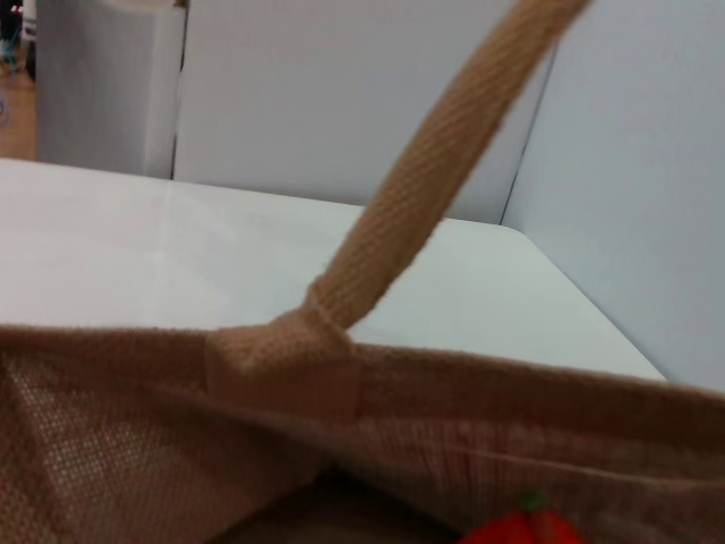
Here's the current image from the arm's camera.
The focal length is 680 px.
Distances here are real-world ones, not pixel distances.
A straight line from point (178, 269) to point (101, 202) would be 13.8 cm long.
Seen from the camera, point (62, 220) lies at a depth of 56.0 cm.
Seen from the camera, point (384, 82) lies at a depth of 73.2 cm.
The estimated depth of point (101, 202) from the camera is 61.1 cm.
